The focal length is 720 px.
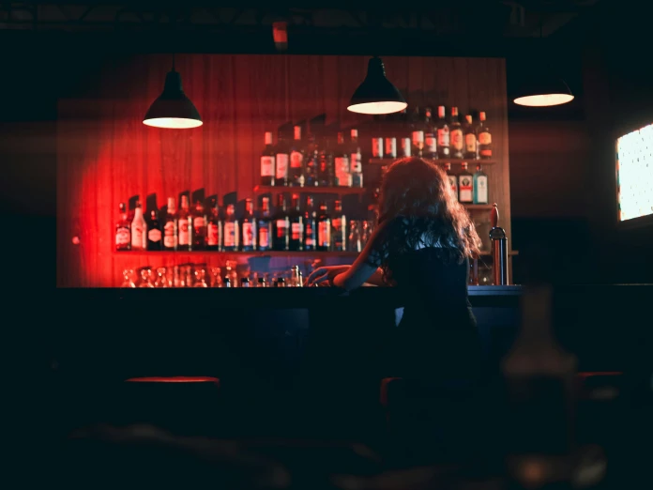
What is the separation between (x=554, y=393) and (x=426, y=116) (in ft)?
12.7

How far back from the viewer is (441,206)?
243cm

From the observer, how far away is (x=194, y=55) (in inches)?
206

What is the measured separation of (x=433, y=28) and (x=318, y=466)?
17.9 ft

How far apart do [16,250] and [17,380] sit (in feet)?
10.2

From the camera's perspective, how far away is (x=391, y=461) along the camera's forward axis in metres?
2.38

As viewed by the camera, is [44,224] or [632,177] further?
[44,224]

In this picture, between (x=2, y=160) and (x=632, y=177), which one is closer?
(x=632, y=177)

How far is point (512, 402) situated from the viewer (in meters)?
1.70

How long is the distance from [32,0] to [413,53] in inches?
109

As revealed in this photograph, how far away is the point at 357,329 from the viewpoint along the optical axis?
268cm

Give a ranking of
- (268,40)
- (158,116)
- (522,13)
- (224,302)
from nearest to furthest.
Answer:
(224,302) < (158,116) < (268,40) < (522,13)

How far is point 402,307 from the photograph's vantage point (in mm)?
2701

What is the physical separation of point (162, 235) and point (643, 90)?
3357 millimetres

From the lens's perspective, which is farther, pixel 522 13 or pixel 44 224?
pixel 522 13

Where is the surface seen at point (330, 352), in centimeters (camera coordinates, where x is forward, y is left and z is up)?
(269, -2, -40)

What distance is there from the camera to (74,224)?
16.6ft

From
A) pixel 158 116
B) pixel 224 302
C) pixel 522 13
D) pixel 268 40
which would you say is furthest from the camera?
pixel 522 13

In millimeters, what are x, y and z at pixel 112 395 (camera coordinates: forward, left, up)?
(2638, 783, -550)

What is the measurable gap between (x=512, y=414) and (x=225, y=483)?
3.12ft

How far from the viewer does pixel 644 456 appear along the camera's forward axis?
57.8 inches

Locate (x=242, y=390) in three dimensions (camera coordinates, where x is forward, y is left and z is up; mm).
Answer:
(2715, 315, -544)

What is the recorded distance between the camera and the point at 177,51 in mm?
4581
